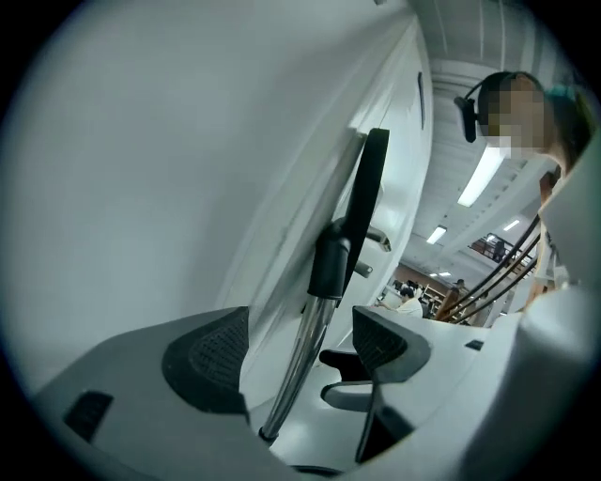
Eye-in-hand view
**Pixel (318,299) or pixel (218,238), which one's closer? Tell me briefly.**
Pixel (218,238), by the look of it.

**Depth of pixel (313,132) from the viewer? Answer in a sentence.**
I'd say 11.5 cm.

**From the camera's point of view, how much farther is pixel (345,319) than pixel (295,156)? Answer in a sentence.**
Pixel (345,319) sits 58.2 cm further back.

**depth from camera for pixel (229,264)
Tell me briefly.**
Maybe 11.8 cm.

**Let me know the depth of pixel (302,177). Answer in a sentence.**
I'd say 11.4 cm.

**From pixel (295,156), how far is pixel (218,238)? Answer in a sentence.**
The distance is about 9.6 cm.

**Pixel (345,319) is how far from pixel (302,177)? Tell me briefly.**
Approximately 80.5 cm.

